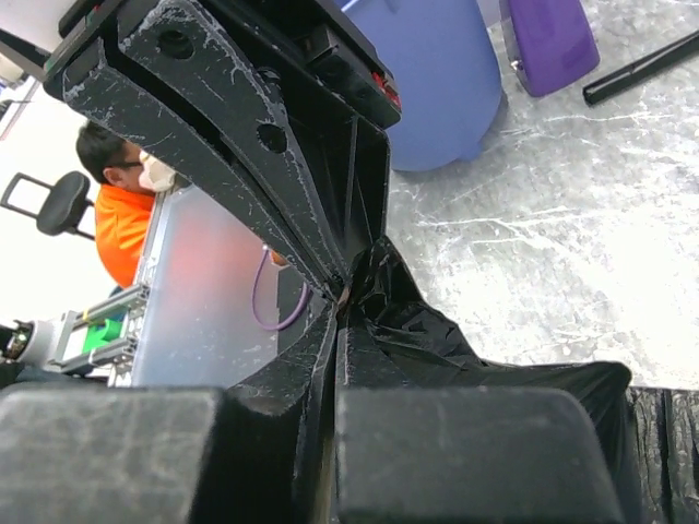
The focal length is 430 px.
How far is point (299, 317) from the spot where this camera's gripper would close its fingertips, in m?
0.486

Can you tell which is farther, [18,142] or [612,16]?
[18,142]

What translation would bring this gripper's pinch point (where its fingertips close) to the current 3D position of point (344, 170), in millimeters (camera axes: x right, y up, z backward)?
(1, 51, -6)

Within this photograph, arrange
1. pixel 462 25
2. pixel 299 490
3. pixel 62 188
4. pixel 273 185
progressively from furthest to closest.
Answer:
pixel 62 188 → pixel 462 25 → pixel 273 185 → pixel 299 490

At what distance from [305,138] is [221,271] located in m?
0.683

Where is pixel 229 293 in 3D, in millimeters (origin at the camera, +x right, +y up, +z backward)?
(-222, -58, -747)

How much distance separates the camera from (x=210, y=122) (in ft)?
0.407

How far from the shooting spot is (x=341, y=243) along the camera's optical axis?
14.6cm

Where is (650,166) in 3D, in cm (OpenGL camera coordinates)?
(30.2, 9.7, -43.9)

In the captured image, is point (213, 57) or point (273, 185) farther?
point (273, 185)

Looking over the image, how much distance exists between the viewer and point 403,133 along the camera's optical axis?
51.3 centimetres

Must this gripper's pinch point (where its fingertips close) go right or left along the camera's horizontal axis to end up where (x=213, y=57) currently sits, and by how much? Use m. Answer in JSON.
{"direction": "left", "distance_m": 0.030}

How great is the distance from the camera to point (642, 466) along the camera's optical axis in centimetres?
34.3

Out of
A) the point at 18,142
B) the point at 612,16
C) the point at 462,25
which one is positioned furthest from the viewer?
the point at 18,142

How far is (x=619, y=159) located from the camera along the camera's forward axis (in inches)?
18.09

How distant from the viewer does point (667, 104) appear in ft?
1.492

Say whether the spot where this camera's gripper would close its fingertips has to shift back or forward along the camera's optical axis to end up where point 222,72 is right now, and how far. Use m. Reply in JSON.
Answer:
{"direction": "back", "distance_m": 0.042}

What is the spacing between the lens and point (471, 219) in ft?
1.753

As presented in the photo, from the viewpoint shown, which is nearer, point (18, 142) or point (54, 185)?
point (54, 185)

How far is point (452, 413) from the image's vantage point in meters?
0.032

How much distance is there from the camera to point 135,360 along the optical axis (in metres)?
0.830

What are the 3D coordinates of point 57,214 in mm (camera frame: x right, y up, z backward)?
(-1273, 193, -1802)

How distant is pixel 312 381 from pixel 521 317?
1.348 feet

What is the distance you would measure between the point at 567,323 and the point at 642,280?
7.8 centimetres

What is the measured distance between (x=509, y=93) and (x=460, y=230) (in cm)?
21.2

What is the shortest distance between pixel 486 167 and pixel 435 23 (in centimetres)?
20.1

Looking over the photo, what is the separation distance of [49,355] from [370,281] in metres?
1.080
